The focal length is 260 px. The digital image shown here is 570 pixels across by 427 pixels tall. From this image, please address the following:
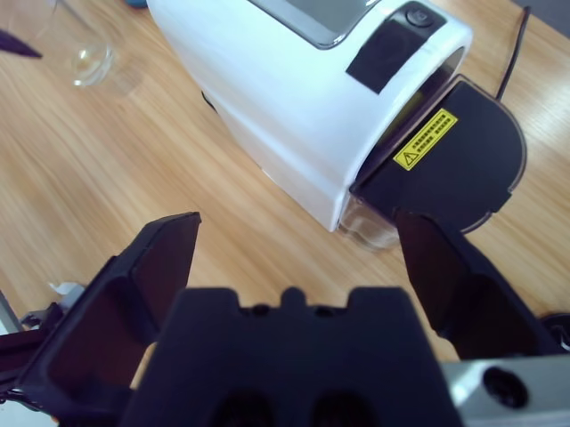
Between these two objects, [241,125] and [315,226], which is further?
[315,226]

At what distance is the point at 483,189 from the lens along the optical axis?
15.5 cm

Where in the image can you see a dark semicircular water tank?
(455, 159)

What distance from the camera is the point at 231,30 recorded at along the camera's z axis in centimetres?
14.7

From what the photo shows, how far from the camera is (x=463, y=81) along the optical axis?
0.168 metres

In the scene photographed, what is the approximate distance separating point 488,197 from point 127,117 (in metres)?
0.454

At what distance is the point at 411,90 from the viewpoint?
11.6cm

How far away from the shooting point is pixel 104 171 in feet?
1.241

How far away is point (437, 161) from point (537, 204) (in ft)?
0.834

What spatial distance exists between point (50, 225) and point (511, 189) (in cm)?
52.3

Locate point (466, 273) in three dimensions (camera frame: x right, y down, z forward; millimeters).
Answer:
(50, 14, 76)

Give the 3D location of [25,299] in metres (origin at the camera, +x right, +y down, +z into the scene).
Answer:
(-0.372, 0.102, 0.357)

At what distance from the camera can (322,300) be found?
317mm

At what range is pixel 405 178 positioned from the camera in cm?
16.2

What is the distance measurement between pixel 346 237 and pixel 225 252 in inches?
6.05

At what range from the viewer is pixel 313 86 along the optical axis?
5.20 inches

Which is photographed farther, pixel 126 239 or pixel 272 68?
pixel 126 239

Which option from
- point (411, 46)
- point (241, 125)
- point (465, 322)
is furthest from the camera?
point (241, 125)
